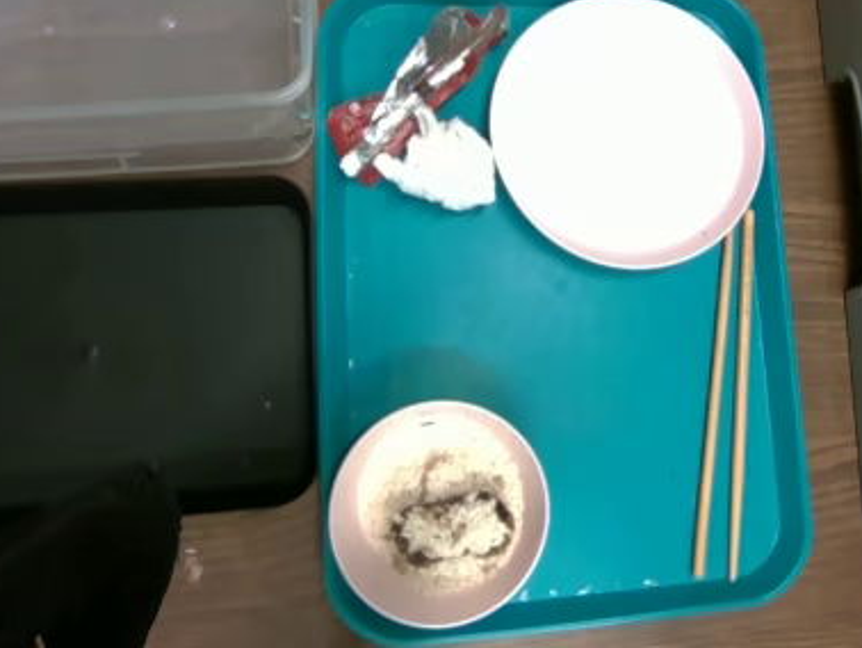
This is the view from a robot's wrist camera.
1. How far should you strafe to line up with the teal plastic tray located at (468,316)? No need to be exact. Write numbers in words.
Forty-one millimetres to the left.
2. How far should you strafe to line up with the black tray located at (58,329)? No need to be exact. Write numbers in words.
Two hundred seventy-nine millimetres to the left.
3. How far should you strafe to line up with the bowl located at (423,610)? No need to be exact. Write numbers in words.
Sixty millimetres to the left.
